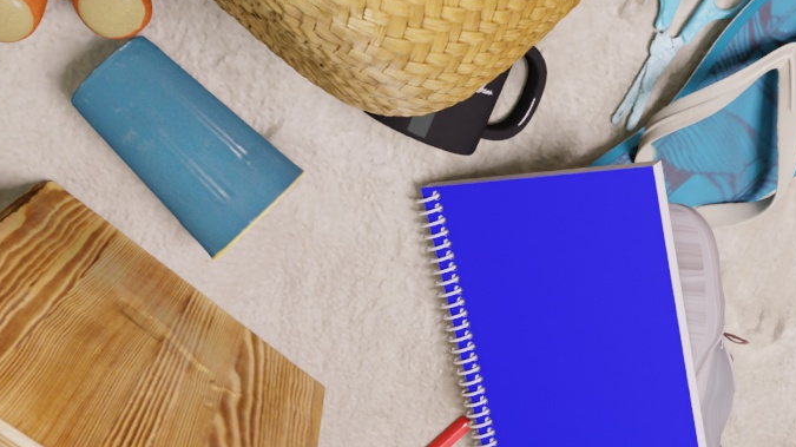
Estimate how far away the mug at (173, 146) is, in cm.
64.9
